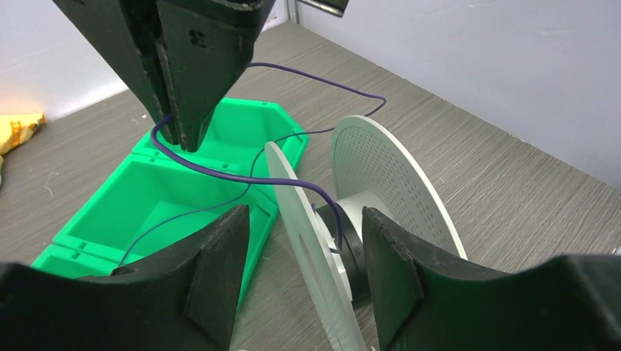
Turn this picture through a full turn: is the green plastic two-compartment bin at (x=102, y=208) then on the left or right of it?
left

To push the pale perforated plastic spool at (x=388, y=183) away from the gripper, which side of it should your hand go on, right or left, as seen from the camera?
left

